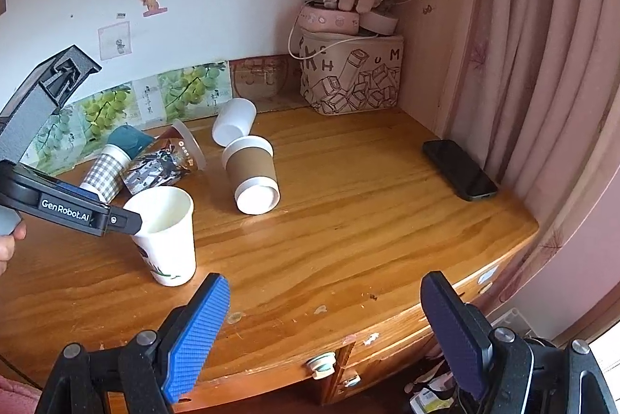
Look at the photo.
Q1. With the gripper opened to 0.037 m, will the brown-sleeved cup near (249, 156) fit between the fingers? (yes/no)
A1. No

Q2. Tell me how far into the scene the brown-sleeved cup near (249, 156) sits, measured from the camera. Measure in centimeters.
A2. Looks like 35.3 cm.

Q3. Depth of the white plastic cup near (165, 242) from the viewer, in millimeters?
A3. 227 mm or so.

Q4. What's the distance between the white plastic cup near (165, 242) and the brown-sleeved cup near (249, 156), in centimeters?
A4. It's about 16.1 cm.

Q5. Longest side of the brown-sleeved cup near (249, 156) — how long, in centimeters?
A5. 10.2 cm.

